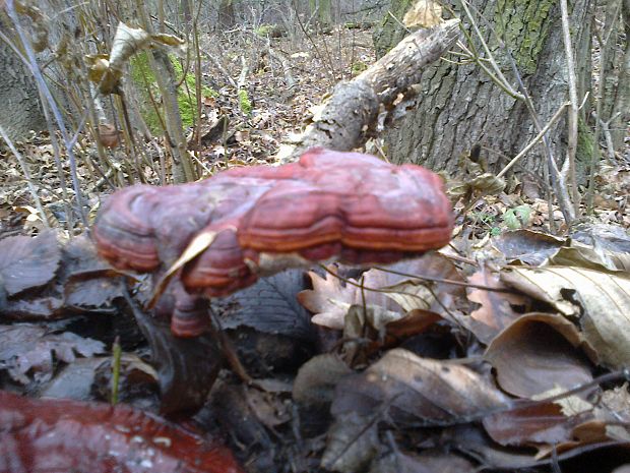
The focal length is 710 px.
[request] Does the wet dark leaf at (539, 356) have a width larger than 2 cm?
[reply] Yes.
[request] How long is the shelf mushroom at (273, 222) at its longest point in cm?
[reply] 10.8
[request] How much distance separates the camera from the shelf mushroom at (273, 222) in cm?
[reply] 20.6
